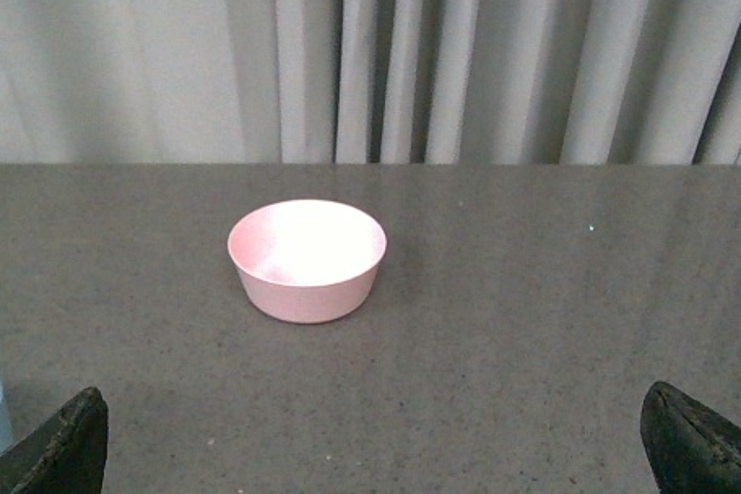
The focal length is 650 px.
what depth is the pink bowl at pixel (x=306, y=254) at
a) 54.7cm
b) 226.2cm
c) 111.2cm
a
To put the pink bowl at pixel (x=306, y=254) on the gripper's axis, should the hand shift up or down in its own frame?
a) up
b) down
b
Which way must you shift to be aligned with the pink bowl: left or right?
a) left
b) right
a
